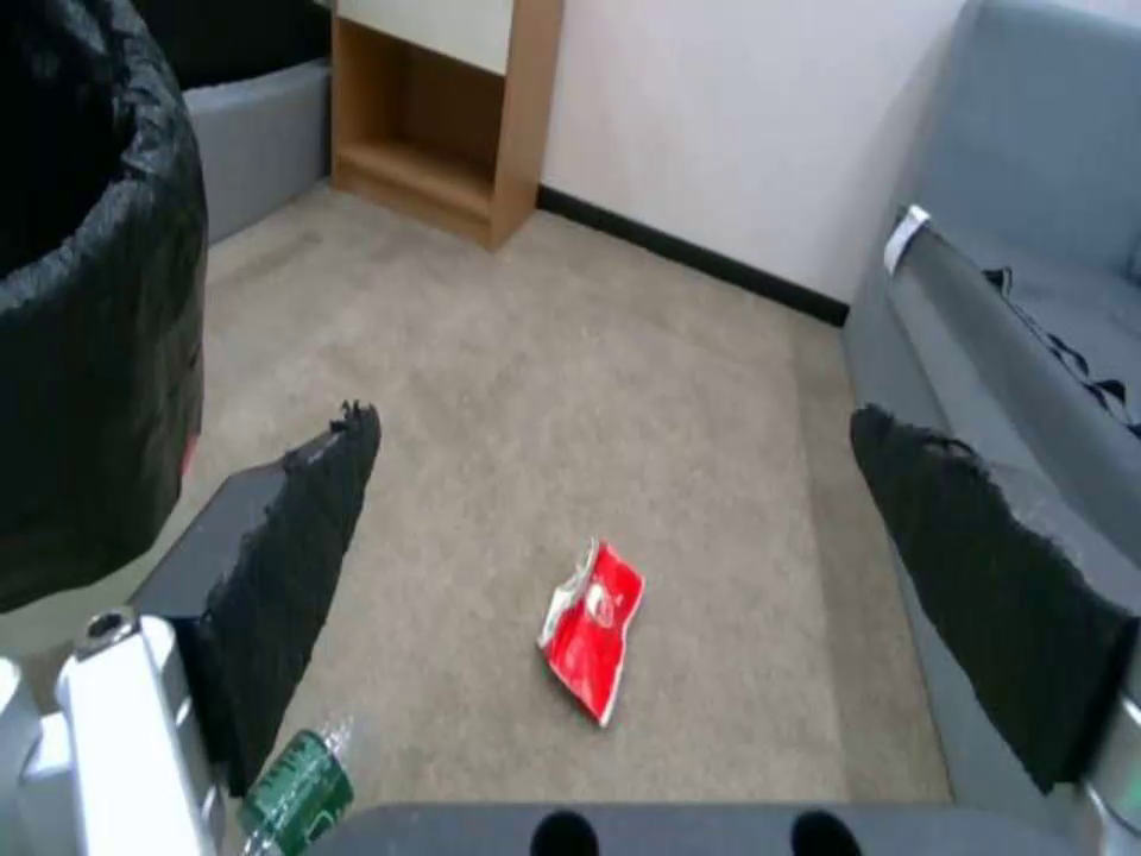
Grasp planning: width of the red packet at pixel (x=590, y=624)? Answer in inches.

about 3.5 inches

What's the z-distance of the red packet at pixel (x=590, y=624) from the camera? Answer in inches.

about 23.0 inches

